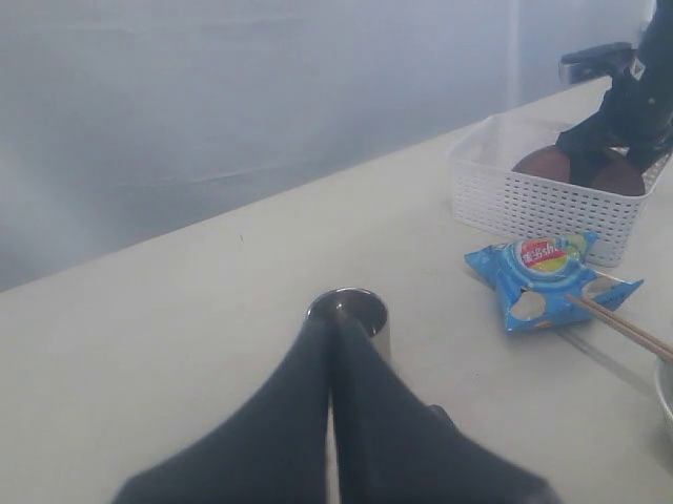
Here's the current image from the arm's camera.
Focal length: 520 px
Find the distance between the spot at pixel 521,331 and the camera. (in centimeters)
It's 47.8 cm away.
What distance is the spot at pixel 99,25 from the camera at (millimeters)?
The depth is 680 mm.
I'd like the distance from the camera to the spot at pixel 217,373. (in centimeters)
47.5 cm.
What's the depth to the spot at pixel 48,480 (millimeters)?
Its depth is about 405 mm.
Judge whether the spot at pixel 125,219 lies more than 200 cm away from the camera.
no
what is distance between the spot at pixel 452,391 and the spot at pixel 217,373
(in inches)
It comes to 8.3 in.
